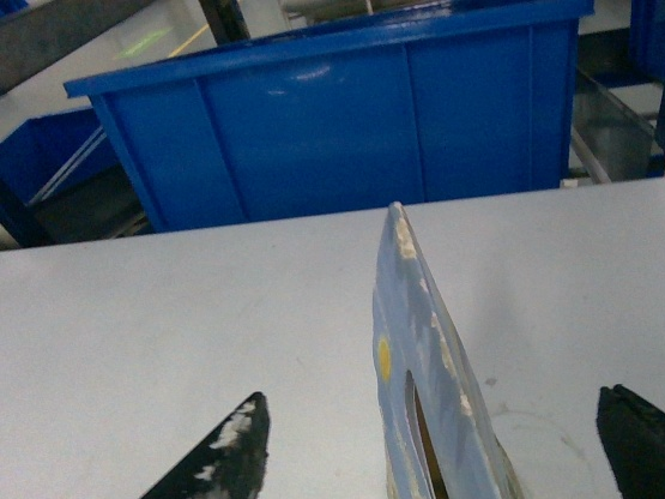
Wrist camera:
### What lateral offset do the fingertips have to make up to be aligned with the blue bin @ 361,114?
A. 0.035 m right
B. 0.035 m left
B. 0.035 m left

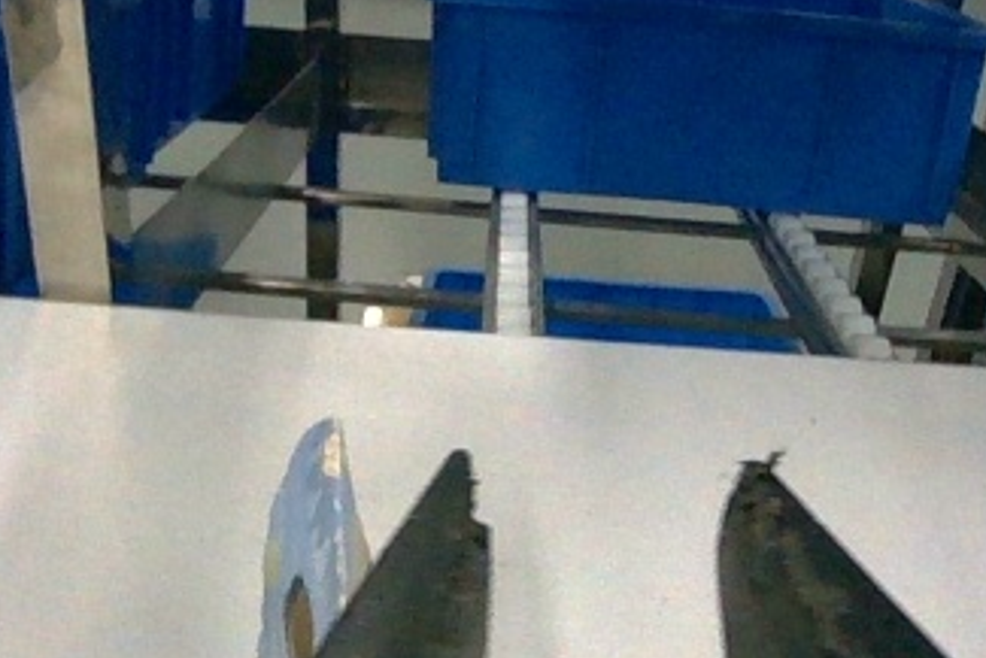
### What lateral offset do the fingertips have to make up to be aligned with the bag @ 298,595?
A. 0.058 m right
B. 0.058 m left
B. 0.058 m left

